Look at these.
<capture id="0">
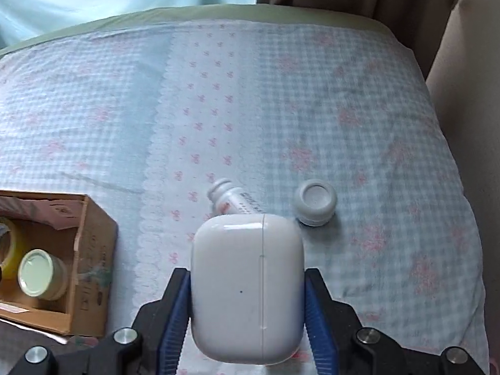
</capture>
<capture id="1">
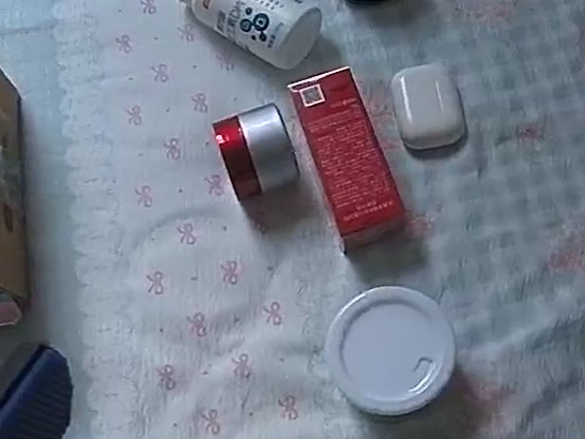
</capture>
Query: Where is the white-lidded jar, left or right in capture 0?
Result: left
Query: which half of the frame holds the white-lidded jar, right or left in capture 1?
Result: right
